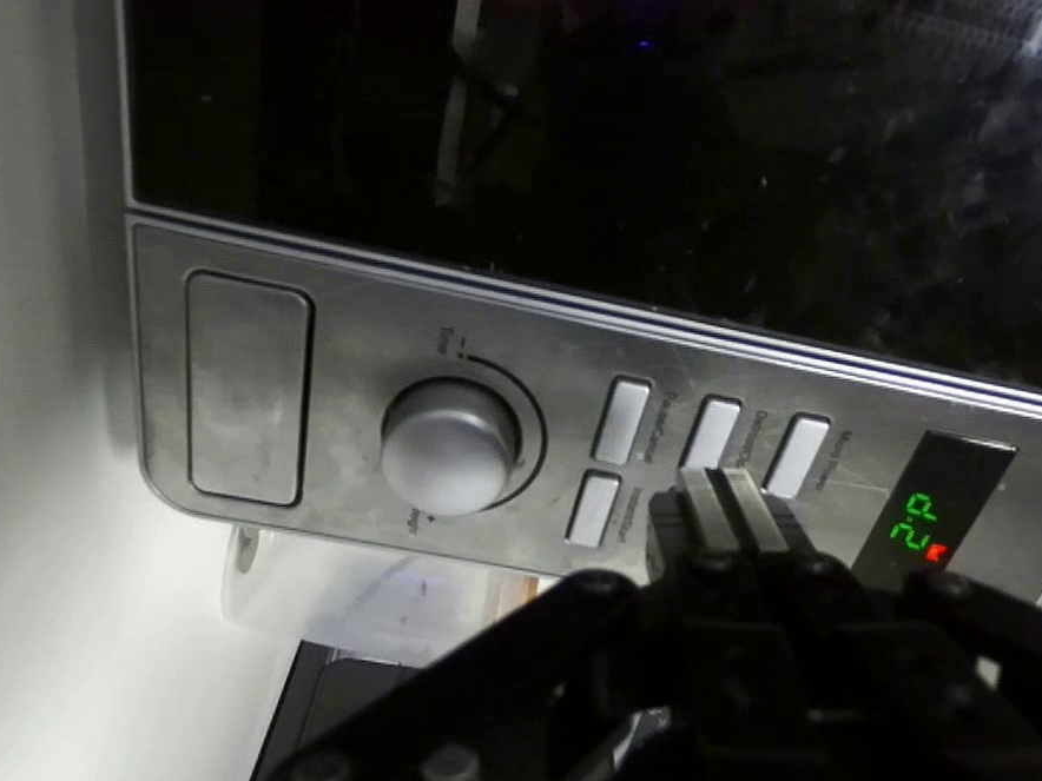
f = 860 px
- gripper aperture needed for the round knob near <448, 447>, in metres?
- 0.031 metres.
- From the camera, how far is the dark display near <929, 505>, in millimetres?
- 217 millimetres.
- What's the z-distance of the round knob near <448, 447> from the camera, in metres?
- 0.195 metres.
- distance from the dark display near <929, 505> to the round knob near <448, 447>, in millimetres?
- 120 millimetres.
